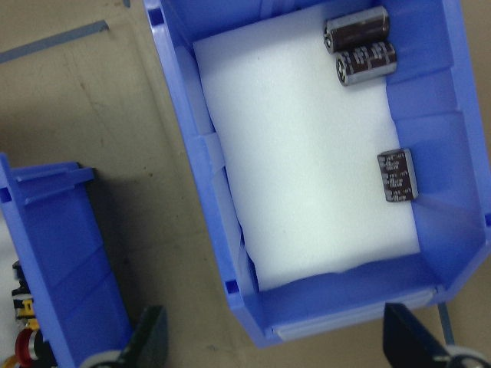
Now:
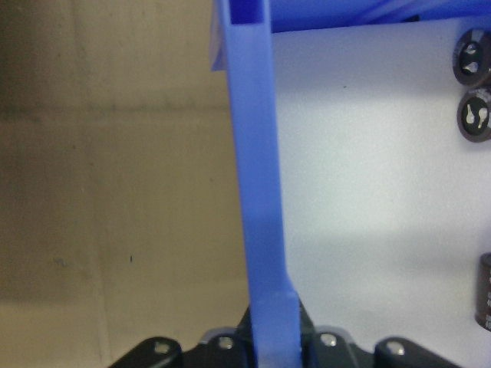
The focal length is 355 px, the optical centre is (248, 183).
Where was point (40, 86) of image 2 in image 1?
[174, 223]
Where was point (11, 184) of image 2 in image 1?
[167, 296]
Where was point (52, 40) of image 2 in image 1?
[176, 190]
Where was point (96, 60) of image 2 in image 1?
hidden
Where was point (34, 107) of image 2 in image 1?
[173, 239]
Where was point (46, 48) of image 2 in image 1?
[173, 197]
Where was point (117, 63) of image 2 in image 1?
hidden
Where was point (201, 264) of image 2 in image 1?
hidden
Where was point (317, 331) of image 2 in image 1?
on the gripper
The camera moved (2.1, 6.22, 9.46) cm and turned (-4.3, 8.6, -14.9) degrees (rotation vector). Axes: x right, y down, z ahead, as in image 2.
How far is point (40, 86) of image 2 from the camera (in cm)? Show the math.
Same point in image 1: (174, 223)
Lens distortion: small
Without the rotation = (174, 223) rotated by (4.3, -8.6, 14.9) degrees = (112, 169)
Parallax in y = 169 - 86 = 83 px
Pixels from centre = 169 - 183 = -14 px
Depth = (focal length * move down - pixels from centre * move ahead) / parallax = (355 * 6.22 - (-14) * 9.46) / 83 = (2208.1 - (-132.44)) / 83 = 2340.54 / 83 = 28.2 cm
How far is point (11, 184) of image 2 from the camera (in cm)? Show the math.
Same point in image 1: (167, 296)
Lens distortion: small
Without the rotation = (167, 296) rotated by (4.3, -8.6, 14.9) degrees = (87, 240)
Parallax in x = 87 - 11 = 76 px
Pixels from centre = 87 - 248 = -161 px
Depth = (focal length * move right - pixels from centre * move ahead) / parallax = (355 * 2.1 - (-161) * 9.46) / 76 = (745.5 - (-1523.06)) / 76 = 2268.56 / 76 = 29.8 cm
